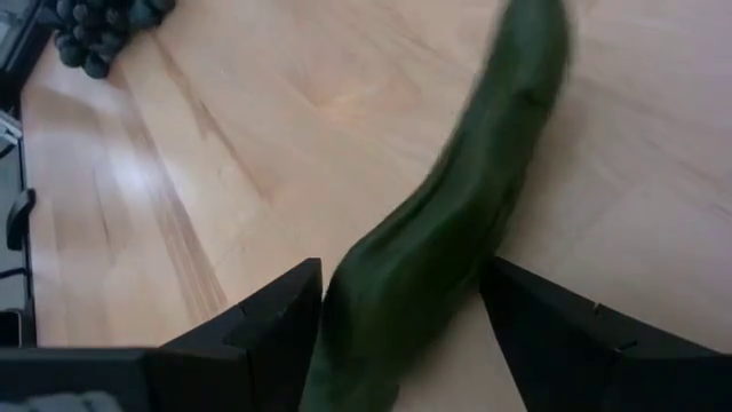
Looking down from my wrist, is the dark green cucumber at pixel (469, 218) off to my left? No.
